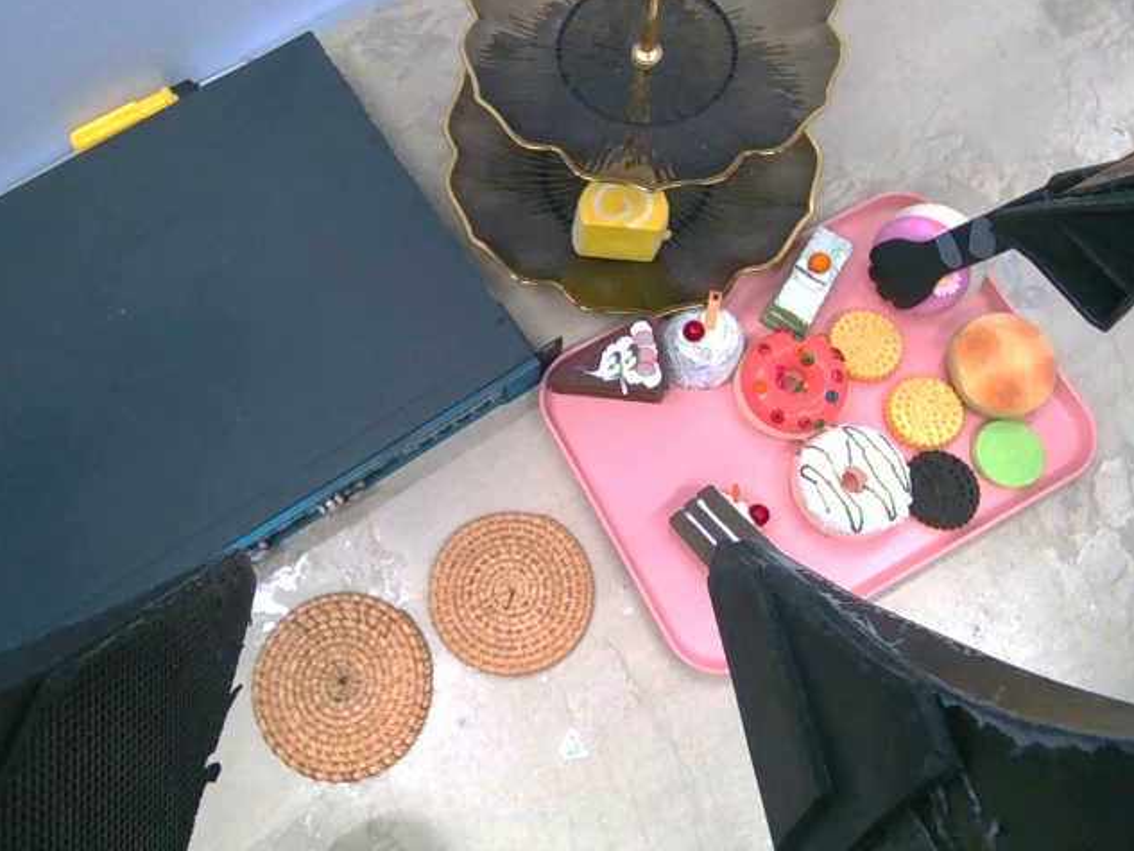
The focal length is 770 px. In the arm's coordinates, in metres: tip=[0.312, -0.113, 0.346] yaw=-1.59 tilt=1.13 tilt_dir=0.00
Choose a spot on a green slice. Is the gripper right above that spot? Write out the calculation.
Green slice: pixel (1005, 448)
Spot straight below the gripper: (535, 630)
Gap right in the image ≈ 0.294 m
Gap up in the image ≈ 0.111 m
Image right, in the arm's axes = (cos(yaw), sin(yaw)) = (cos(-1.59), sin(-1.59)) = (-0.019, -1.000)
Image up, in the arm's axes = (-sin(yaw), cos(yaw)) = (1.000, -0.019)
Move = gap right × image right + gap up × image up = 0.294 × (-0.019, -1.000) + 0.111 × (1.000, -0.019) = (0.105, -0.296) m
Target = tip + move = (0.312, -0.113) + (0.105, -0.296) = (0.417, -0.409) m
Length of the move = √(0.105² + (-0.296)²) = 0.314 m
Lined up (within 0.02 m)? 0.314 ≥ 0.02, so no
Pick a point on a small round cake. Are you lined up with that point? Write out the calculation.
Small round cake: pixel (704, 348)
Spot straight below the gripper: (535, 630)
Gap right in the image ≈ 0.104 m
Gap up in the image ≈ 0.166 m
Image right, in the arm's axes = (cos(yaw), sin(yaw)) = (cos(-1.59), sin(-1.59)) = (-0.019, -1.000)
Image up, in the arm's axes = (-sin(yaw), cos(yaw)) = (1.000, -0.019)
Move = gap right × image right + gap up × image up = 0.104 × (-0.019, -1.000) + 0.166 × (1.000, -0.019) = (0.164, -0.107) m
Target = tip + move = (0.312, -0.113) + (0.164, -0.107) = (0.476, -0.220) m
Length of the move = √(0.164² + (-0.107)²) = 0.196 m
Lined up (within 0.02 m)? 0.196 ≥ 0.02, so no
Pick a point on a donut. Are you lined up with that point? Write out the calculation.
Donut: pixel (794, 384)
Spot straight below the gripper: (535, 630)
Gap right in the image ≈ 0.159 m
Gap up in the image ≈ 0.146 m
Image right, in the arm's axes = (cos(yaw), sin(yaw)) = (cos(-1.59), sin(-1.59)) = (-0.019, -1.000)
Image up, in the arm's axes = (-sin(yaw), cos(yaw)) = (1.000, -0.019)
Move = gap right × image right + gap up × image up = 0.159 × (-0.019, -1.000) + 0.146 × (1.000, -0.019) = (0.143, -0.162) m
Target = tip + move = (0.312, -0.113) + (0.143, -0.162) = (0.455, -0.275) m
Length of the move = √(0.143² + (-0.162)²) = 0.216 m
Lined up (within 0.02 m)? 0.216 ≥ 0.02, so no
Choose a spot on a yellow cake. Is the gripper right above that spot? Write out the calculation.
Yellow cake: pixel (620, 223)
Spot straight below the gripper: (535, 630)
Gap right in the image ≈ 0.053 m
Gap up in the image ≈ 0.245 m
Image right, in the arm's axes = (cos(yaw), sin(yaw)) = (cos(-1.59), sin(-1.59)) = (-0.019, -1.000)
Image up, in the arm's axes = (-sin(yaw), cos(yaw)) = (1.000, -0.019)
Move = gap right × image right + gap up × image up = 0.053 × (-0.019, -1.000) + 0.245 × (1.000, -0.019) = (0.244, -0.058) m
Target = tip + move = (0.312, -0.113) + (0.244, -0.058) = (0.556, -0.171) m
Length of the move = √(0.244² + (-0.058)²) = 0.251 m
Lined up (within 0.02 m)? 0.251 ≥ 0.02, so no
